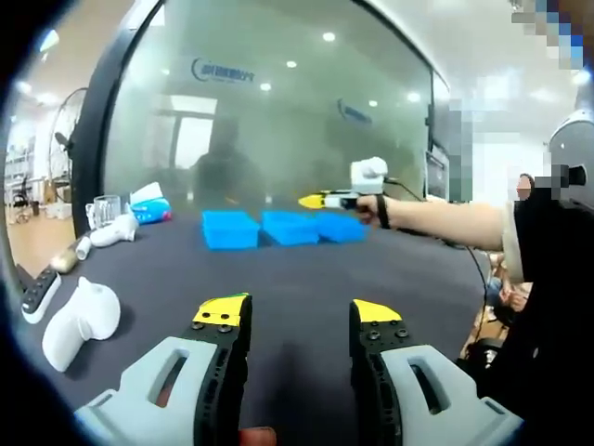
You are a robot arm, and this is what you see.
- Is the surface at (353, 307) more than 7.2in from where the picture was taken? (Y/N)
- N
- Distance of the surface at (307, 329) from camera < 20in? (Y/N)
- Y
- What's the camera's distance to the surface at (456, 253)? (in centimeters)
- 53.7cm
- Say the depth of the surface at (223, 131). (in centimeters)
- 58.5cm
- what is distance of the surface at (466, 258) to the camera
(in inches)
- 18.9in
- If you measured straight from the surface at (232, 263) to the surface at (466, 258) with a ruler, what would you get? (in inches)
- 27.2in
